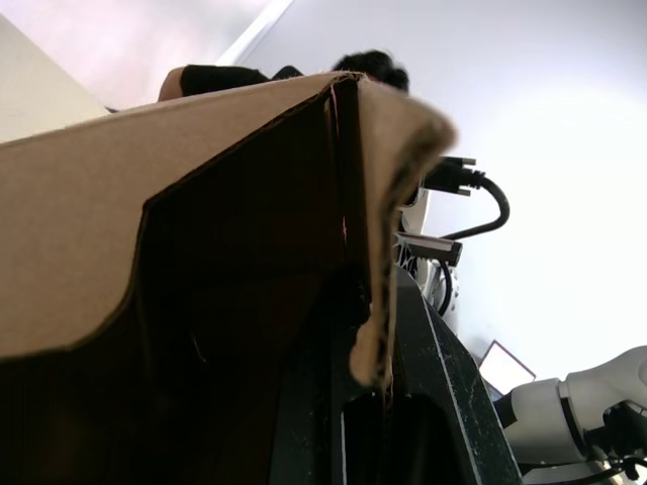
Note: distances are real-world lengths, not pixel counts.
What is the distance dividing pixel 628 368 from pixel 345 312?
1.029 ft

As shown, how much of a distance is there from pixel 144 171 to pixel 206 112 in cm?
1.3

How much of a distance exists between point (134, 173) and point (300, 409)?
0.140 feet

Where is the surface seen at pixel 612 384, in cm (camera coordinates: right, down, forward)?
(21.2, 10.5, 29.0)

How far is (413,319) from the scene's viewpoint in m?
0.07

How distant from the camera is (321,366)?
65 millimetres

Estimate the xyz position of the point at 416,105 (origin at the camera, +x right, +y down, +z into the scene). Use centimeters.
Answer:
(1.5, -2.2, 6.3)

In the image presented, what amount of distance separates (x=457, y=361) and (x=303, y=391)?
0.03 m

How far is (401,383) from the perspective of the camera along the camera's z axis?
0.06 meters

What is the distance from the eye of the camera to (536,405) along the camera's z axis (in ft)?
1.03

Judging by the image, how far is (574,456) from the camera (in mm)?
295

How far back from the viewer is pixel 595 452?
286 mm

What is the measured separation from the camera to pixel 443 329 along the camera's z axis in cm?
7.1

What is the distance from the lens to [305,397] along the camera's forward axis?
0.06m

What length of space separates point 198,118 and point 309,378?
0.04m

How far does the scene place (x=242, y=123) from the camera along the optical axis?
0.06 metres

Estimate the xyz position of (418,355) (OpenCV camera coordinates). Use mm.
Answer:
(15, 18, 65)
